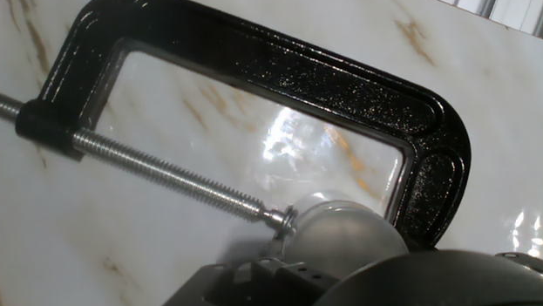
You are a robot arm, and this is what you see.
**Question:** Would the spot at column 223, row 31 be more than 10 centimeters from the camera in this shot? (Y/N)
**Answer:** Y.

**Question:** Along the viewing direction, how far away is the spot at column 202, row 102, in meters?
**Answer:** About 0.290 meters.

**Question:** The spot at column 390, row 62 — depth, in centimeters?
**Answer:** About 29.4 centimeters.

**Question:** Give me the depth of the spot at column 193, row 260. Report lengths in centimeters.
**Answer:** About 28.1 centimeters.

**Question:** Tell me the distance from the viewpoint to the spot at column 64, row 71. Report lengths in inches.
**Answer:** About 10.7 inches.

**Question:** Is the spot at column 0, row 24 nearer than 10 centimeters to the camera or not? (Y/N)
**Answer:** N.

